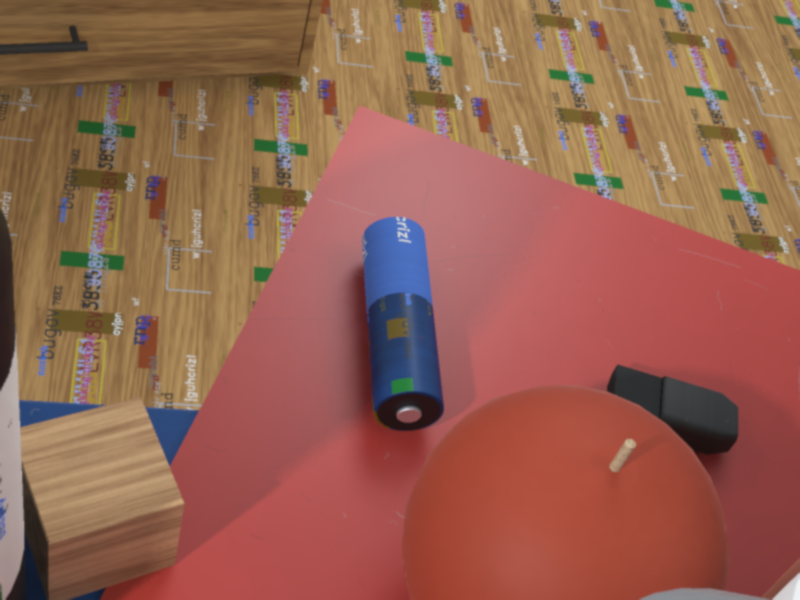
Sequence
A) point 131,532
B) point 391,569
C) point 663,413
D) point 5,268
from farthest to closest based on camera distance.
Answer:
point 663,413 > point 391,569 > point 131,532 > point 5,268

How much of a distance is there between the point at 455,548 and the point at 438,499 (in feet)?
0.044

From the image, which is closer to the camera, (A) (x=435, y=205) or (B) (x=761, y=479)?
(B) (x=761, y=479)

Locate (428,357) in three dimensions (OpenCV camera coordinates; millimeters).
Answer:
(8, 17, 354)

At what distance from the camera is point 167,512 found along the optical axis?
29.1cm

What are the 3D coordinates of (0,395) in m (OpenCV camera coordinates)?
(-0.070, 0.017, 0.207)

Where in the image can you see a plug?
[681, 408]

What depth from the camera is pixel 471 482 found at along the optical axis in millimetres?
277

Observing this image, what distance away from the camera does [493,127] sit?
1472mm

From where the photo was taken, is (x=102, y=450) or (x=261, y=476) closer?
(x=102, y=450)

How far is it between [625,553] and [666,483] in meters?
0.022

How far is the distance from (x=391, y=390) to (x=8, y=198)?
0.980 metres

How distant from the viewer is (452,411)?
36.8 cm

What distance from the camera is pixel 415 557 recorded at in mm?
286

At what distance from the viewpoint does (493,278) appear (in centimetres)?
40.8

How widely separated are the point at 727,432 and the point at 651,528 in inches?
4.48

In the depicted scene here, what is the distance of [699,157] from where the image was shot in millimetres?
1524

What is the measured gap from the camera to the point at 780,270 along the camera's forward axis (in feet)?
1.454
